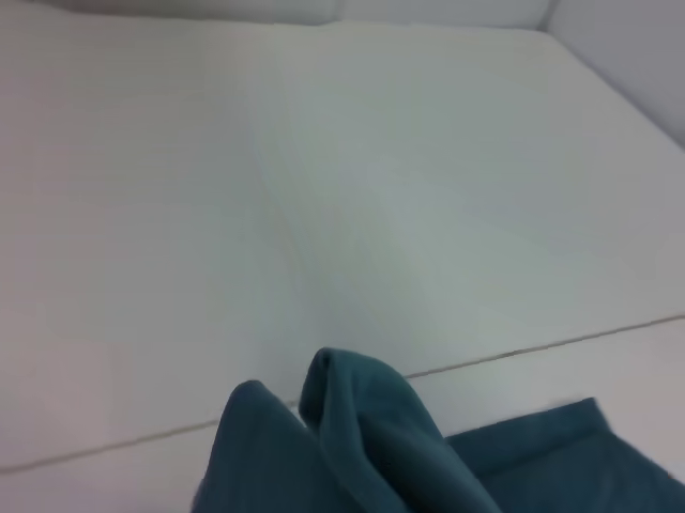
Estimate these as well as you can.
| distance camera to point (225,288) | 516 mm |
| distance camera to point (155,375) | 445 mm |
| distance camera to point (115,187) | 570 mm |
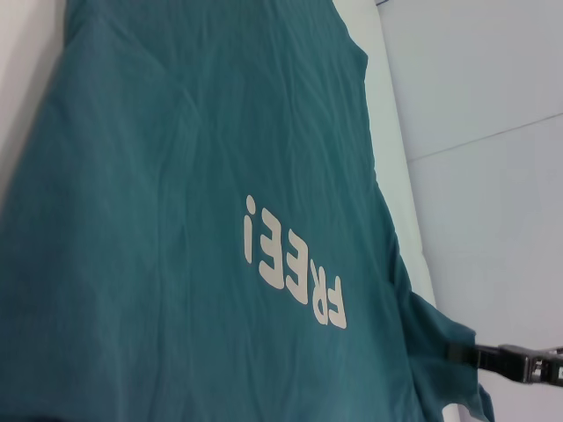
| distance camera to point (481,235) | 895 mm |
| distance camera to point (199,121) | 303 mm |
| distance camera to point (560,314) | 801 mm |
